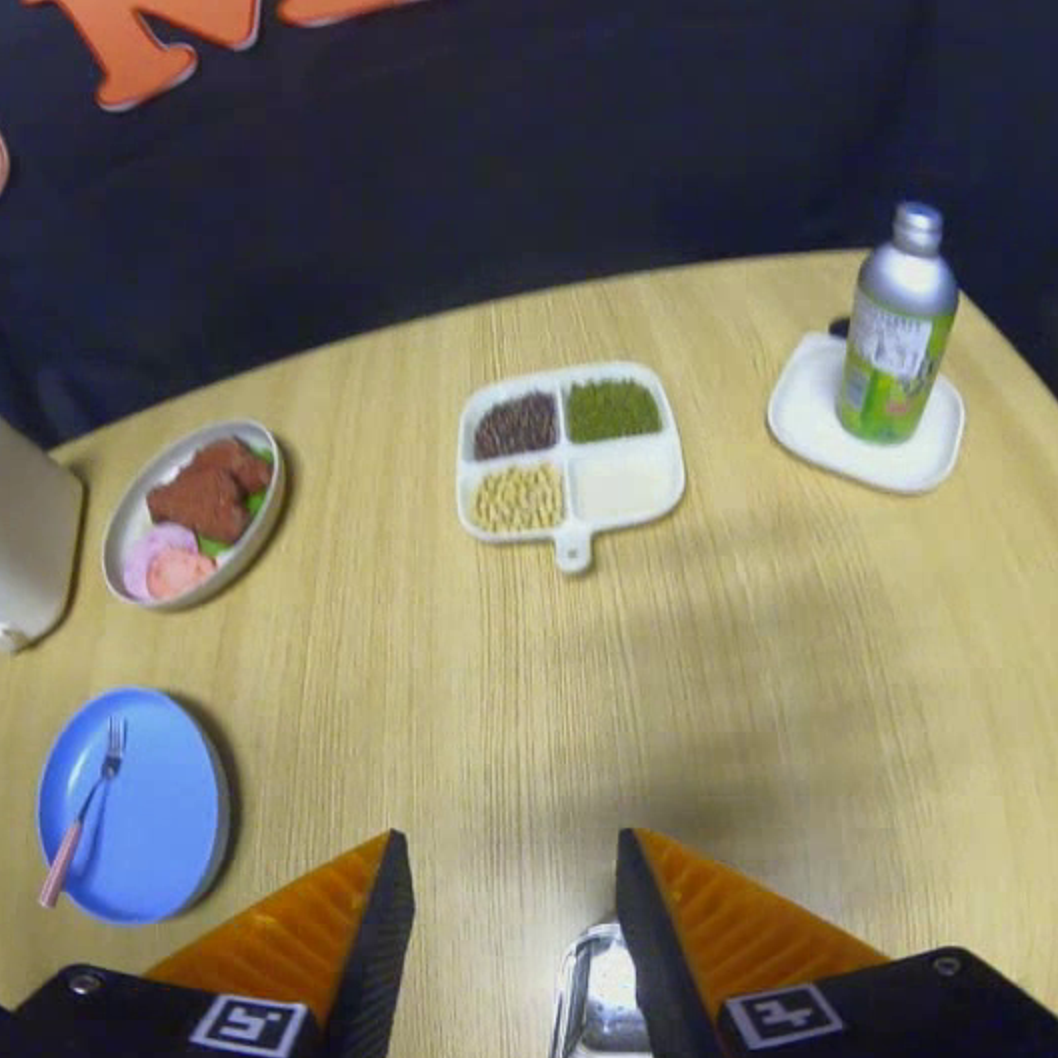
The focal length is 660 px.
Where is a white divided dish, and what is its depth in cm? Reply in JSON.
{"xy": [619, 473], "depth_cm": 42.4}
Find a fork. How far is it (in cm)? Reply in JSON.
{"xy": [113, 763], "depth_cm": 42.5}
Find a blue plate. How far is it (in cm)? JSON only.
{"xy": [147, 859], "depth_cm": 37.5}
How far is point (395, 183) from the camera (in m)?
0.517
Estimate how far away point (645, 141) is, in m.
0.463
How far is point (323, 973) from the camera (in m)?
0.085
